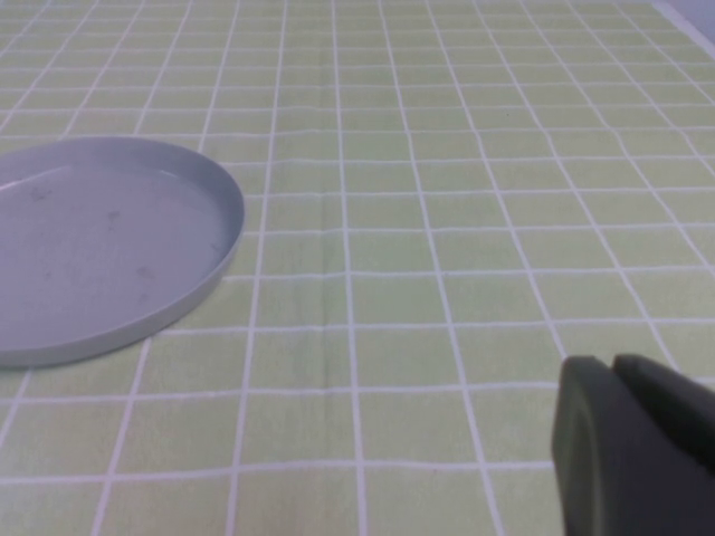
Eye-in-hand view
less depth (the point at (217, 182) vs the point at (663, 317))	the point at (663, 317)
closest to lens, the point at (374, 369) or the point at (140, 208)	the point at (374, 369)
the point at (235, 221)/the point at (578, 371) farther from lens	the point at (235, 221)
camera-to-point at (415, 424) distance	12 inches
